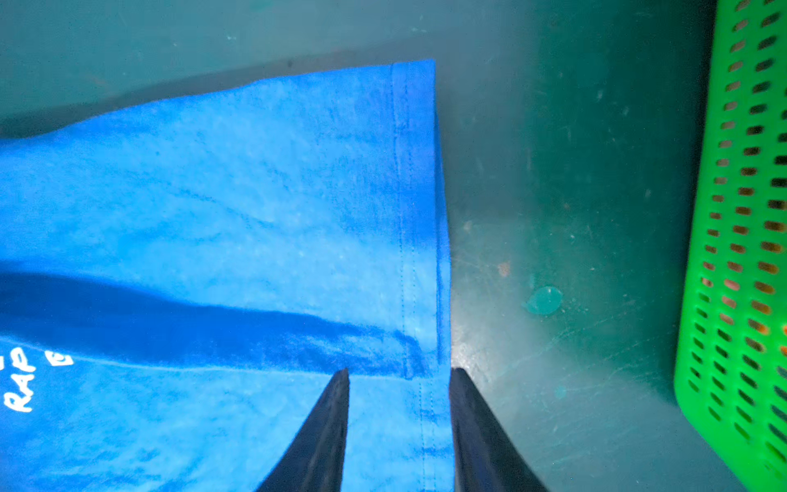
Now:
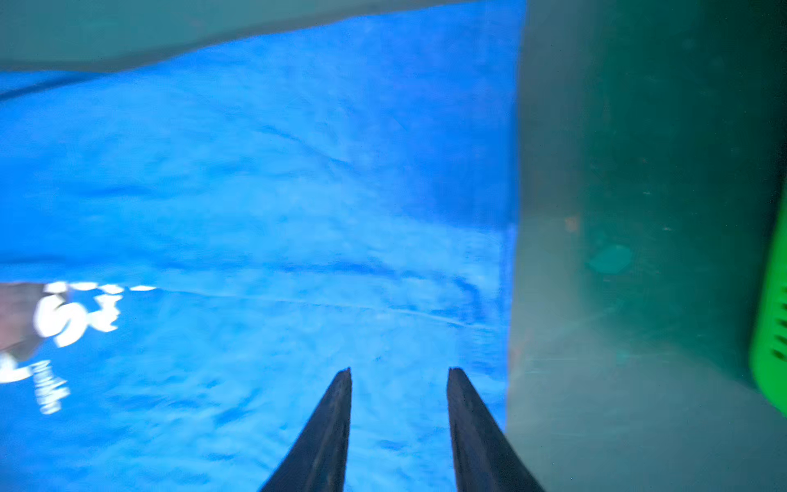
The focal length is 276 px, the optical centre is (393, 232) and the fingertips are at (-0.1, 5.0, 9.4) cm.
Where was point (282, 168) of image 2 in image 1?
[202, 231]
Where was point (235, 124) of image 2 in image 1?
[148, 189]
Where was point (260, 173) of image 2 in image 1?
[180, 237]
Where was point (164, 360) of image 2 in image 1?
[92, 436]
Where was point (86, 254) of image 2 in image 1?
out of view
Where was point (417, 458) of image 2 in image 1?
out of view
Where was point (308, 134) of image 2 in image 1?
[228, 196]
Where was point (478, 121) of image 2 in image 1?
[402, 177]
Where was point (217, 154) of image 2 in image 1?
[131, 220]
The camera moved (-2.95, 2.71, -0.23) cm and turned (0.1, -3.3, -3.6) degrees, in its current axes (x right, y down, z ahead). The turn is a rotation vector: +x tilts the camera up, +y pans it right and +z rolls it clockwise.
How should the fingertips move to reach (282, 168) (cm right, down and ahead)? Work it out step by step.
Same point in image 1: (202, 231)
Lens distortion: small
Without the rotation = (202, 231) rotated by (-0.1, 3.3, 3.6) degrees = (225, 220)
Shift in x = 225 - 282 = -57 px
Pixels from centre = 225 - 393 = -168 px
Depth = (focal length · move right - pixels from centre · move ahead) / shift = (276 · (-2.95) - (-168) · (-0.23)) / (-57) = (-814.2 - 38.64) / (-57) = -852.84 / (-57) = 15.0 cm
Right of the camera ≈ -6.1 cm
Down from the camera ≈ -3.2 cm
From the fingertips = (right, down, depth) - fingertips = (-6.1, -3.2, 15.0) - (-0.1, 5.0, 9.4) = (-6.0, -8.2, 5.6) cm
Between the fingers? no
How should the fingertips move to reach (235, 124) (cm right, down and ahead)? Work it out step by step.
Same point in image 1: (148, 189)
Lens distortion: small
Without the rotation = (148, 189) rotated by (-0.1, 3.3, 3.6) degrees = (178, 177)
Shift in x = 178 - 235 = -57 px
Pixels from centre = 178 - 393 = -215 px
Depth = (focal length · move right - pixels from centre · move ahead) / shift = (276 · (-2.95) - (-215) · (-0.23)) / (-57) = (-814.2 - 49.45) / (-57) = -863.65 / (-57) = 15.2 cm
Right of the camera ≈ -8.7 cm
Down from the camera ≈ -5.6 cm
From the fingertips = (right, down, depth) - fingertips = (-8.7, -5.6, 15.2) - (-0.1, 5.0, 9.4) = (-8.6, -10.6, 5.8) cm
Between the fingers? no
